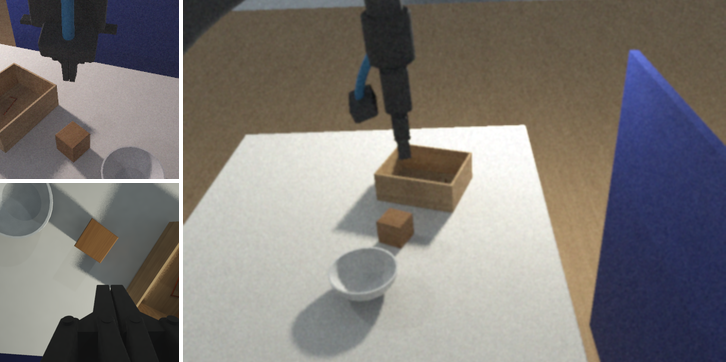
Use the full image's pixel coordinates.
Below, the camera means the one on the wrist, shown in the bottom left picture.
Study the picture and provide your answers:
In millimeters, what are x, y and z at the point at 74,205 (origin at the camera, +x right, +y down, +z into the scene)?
(-23, -108, 230)

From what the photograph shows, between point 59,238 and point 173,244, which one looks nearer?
point 173,244

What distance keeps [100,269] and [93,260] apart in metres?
0.021

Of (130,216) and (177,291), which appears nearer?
(130,216)

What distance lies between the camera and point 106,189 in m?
0.221

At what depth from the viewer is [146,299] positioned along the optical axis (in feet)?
0.915

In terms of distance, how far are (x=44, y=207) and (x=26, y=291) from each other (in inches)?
6.09

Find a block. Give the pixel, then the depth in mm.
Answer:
(95, 240), 201 mm

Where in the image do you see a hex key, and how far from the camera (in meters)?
(175, 286), 0.266 meters

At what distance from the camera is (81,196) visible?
225mm

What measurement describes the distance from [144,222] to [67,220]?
0.130m

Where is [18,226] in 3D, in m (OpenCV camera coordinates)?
(-0.111, -0.073, 0.231)

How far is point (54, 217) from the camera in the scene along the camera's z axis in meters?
0.236

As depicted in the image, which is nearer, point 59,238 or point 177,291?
point 59,238

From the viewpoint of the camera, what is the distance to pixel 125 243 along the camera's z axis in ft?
0.811

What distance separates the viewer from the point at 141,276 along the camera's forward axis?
0.242 m

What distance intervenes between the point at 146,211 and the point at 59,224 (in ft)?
0.483

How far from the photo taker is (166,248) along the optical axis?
0.207m

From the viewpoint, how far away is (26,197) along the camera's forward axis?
0.735 ft
